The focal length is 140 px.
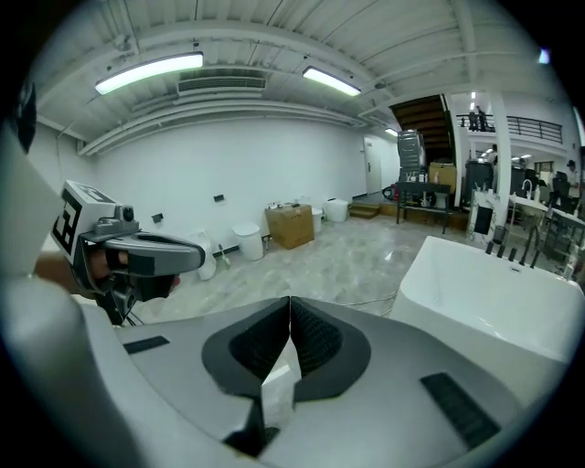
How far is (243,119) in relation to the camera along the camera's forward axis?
2.12 metres

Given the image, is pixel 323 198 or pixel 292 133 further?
pixel 323 198

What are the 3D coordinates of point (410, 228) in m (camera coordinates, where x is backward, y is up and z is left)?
(-2.198, 0.083, -2.281)

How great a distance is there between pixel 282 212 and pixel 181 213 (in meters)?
1.77

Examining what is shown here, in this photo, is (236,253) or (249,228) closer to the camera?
(249,228)

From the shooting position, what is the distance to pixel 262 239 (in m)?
2.90

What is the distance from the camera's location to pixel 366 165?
4126 millimetres

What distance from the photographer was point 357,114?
9.026ft

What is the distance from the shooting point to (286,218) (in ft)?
7.00

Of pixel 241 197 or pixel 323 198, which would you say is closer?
pixel 241 197

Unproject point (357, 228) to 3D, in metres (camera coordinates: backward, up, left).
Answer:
(-2.671, 0.088, -1.332)

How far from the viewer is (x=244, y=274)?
72.26 inches

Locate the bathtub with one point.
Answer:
(494, 293)

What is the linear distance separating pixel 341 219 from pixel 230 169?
2.60 meters

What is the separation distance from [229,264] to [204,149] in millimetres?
2034

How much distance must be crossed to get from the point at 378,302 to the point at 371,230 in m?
1.70

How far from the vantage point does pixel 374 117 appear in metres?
2.78

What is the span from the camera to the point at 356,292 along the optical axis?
3.989 ft
